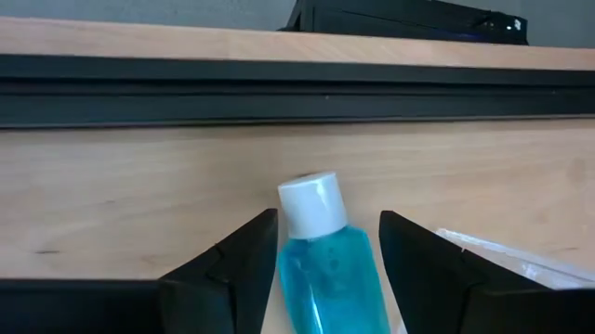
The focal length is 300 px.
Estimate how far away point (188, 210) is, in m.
0.11
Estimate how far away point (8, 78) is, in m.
0.09
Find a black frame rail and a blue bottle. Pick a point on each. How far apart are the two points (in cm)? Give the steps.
Black frame rail: at (62, 92), depth ~ 9.3 cm
Blue bottle: at (327, 267), depth ~ 10.3 cm
Offset in the image plane ~ 10.2 cm
Depth offset = 10.3 - 9.3 = 1.0 cm
Total distance = sqrt(offset in the image plane**2 + depth offset**2) = sqrt(10.2**2 + 1.0**2) = 10.2 cm
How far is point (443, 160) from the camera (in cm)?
13.1
